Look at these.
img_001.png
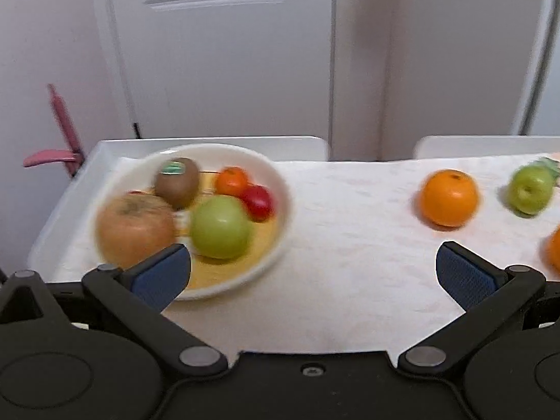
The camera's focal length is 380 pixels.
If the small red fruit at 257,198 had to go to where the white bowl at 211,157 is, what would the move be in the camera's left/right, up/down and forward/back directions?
2.3 inches left, then 1.5 inches up, then 2.1 inches forward

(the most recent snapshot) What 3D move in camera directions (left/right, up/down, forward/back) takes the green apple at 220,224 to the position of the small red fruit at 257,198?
0.8 inches right, then 0.6 inches up, then 2.3 inches forward

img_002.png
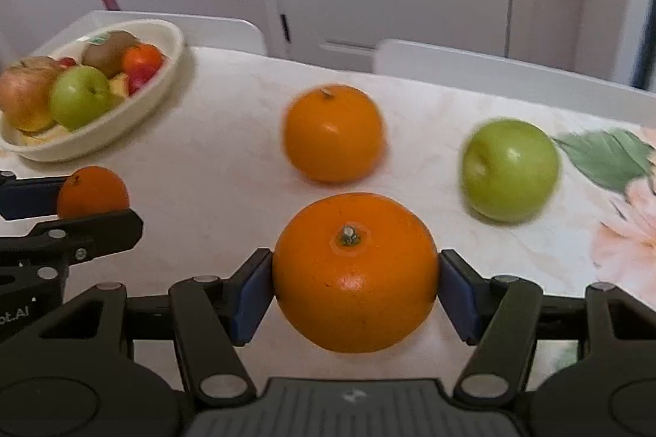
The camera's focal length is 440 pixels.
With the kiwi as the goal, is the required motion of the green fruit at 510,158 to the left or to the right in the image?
left

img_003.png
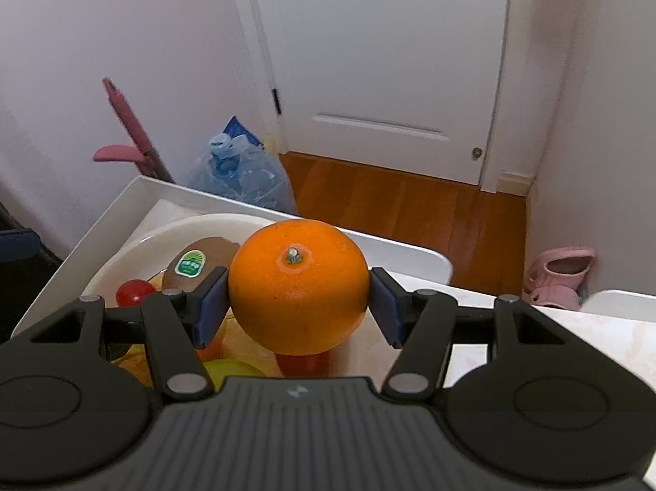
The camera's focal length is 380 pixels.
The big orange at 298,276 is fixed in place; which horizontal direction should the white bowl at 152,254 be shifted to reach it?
right

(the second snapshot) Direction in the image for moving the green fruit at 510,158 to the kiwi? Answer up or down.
up

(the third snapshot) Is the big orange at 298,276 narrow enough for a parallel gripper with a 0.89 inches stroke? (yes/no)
no

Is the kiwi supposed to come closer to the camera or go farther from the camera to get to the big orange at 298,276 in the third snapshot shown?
closer

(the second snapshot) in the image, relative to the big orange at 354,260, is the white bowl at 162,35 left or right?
left

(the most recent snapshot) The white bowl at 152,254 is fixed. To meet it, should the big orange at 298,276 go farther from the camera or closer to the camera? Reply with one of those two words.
farther

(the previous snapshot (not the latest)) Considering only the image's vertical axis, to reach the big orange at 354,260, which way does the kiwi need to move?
down

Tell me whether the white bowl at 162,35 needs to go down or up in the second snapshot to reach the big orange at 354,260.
down

